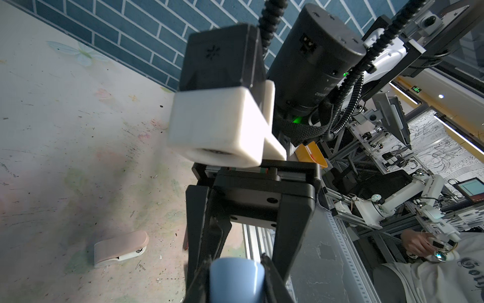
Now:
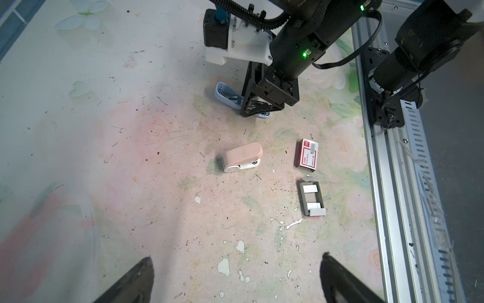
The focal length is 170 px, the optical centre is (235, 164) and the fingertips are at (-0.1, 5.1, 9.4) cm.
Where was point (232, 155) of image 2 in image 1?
[109, 247]
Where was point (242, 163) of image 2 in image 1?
[123, 254]
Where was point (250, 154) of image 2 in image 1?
[133, 244]
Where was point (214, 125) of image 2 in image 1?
[92, 205]
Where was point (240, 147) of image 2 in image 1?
[122, 236]
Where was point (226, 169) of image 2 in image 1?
[98, 264]
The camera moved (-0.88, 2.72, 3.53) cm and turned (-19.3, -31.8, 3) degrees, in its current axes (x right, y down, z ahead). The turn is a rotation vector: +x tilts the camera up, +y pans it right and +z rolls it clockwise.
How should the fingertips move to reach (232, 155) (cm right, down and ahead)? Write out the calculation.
In image 1: (109, 247)
Lens distortion: small, but non-square pixels can throw off triangulation
Depth by eye ≈ 26.3 cm
Right of the camera = (x - centre x) × depth / focal length = (232 - 235) × 26.3 / 170 = -0.5 cm
Down from the camera = (y - centre y) × depth / focal length = (155 - 164) × 26.3 / 170 = -1.4 cm
From the fingertips = (right, down, depth) - fingertips = (-0.5, -1.4, 26.3) - (-0.1, 5.1, 9.4) = (-0.4, -6.5, 16.9) cm
If I closed now, would that point be between the fingertips? no
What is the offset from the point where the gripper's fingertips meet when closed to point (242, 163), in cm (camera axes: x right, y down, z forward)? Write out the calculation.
In image 1: (123, 254)
Lens distortion: small, but non-square pixels can throw off triangulation
Depth by eye ≈ 27.0 cm
Right of the camera = (x - centre x) × depth / focal length = (242 - 235) × 27.0 / 170 = 1.1 cm
Down from the camera = (y - centre y) × depth / focal length = (163 - 164) × 27.0 / 170 = -0.2 cm
From the fingertips = (right, down, depth) - fingertips = (1.1, -0.2, 27.0) - (-0.1, 5.1, 9.4) = (1.2, -5.3, 17.6) cm
If I closed now, would that point be between the fingertips? no
